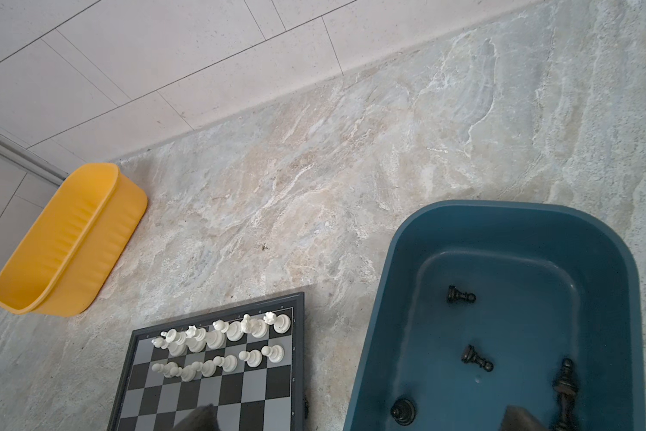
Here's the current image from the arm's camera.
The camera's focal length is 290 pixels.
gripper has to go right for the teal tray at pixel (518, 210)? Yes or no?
Yes
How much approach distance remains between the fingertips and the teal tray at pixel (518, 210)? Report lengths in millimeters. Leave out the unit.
156
